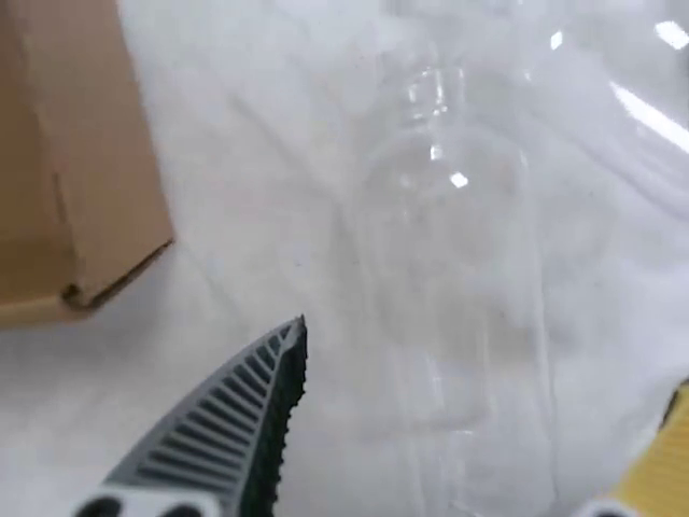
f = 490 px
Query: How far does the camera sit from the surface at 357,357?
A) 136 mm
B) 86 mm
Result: A
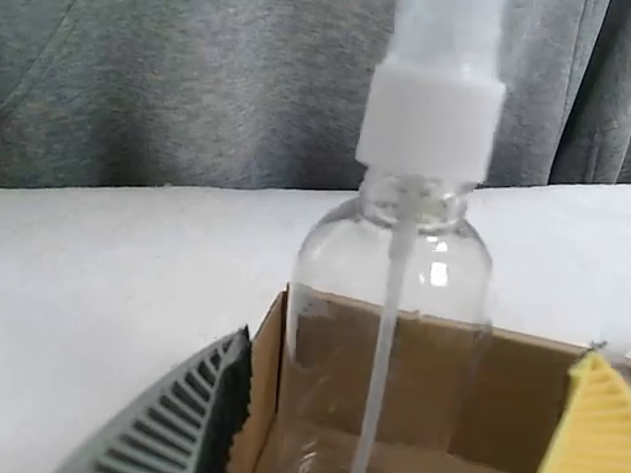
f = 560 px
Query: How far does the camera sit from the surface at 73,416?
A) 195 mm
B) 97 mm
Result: A
